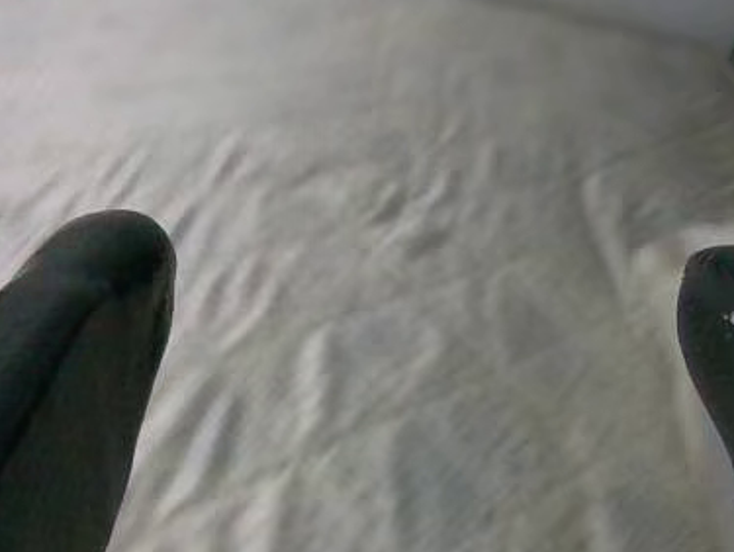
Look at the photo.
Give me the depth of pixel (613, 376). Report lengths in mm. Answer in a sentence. Pixel (613, 376) appears at a camera distance of 651 millimetres.
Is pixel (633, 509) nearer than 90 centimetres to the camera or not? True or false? true
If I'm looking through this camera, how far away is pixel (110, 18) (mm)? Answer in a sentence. The distance from the camera to pixel (110, 18) is 957 millimetres.
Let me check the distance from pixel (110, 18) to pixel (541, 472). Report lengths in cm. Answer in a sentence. The distance separating pixel (110, 18) and pixel (541, 472) is roughly 73.9 centimetres.
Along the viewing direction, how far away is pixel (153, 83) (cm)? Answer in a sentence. The distance from the camera to pixel (153, 83) is 86.2 centimetres.
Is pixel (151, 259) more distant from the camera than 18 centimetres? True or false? false
